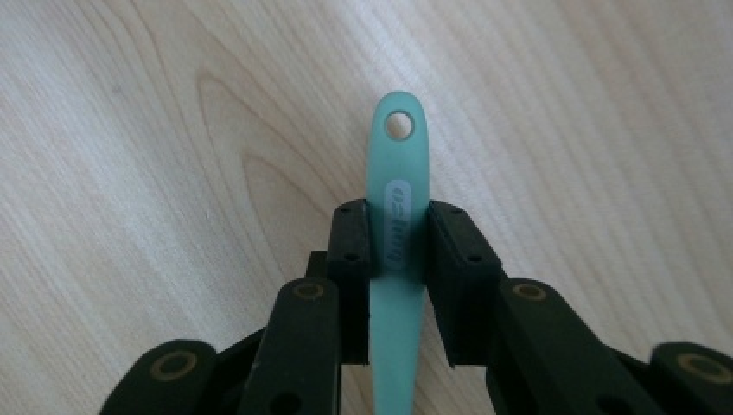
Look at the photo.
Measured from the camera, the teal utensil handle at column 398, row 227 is 4 inches away.
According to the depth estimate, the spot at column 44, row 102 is 5 inches from the camera.
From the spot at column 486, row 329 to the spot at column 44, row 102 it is 6 inches.
